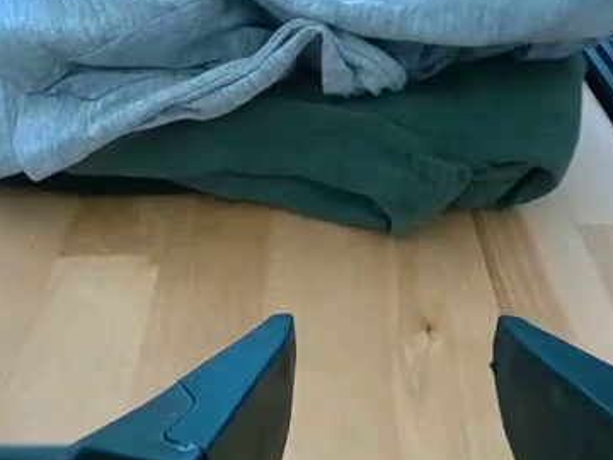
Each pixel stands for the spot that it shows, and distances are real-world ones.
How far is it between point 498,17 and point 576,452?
183 mm

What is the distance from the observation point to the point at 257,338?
0.092 m

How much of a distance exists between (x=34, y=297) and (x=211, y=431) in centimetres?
20.3

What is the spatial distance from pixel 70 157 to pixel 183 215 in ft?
0.189

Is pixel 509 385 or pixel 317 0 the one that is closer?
pixel 509 385

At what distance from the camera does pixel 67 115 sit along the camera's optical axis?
0.760 feet

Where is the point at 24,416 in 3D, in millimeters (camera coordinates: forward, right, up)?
(198, -101, -67)

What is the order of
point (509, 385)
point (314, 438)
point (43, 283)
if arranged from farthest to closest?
point (43, 283)
point (314, 438)
point (509, 385)

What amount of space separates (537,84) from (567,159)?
1.47 inches

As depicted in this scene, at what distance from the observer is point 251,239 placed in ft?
0.830

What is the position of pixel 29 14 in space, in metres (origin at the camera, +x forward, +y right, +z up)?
(0.220, -0.107, 0.084)

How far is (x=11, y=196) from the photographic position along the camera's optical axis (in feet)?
0.922

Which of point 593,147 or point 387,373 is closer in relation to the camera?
point 387,373

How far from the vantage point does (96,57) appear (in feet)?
0.744

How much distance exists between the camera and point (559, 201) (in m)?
0.261

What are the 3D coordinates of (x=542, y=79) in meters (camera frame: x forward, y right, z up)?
(0.238, 0.103, 0.066)

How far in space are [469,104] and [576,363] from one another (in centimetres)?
17.2

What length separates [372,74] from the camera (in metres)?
0.229

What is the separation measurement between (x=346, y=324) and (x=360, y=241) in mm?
45

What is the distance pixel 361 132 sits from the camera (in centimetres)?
23.3

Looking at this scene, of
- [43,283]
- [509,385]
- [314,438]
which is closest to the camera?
[509,385]

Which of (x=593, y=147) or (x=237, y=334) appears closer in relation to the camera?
(x=237, y=334)

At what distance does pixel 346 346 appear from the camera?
0.212 meters
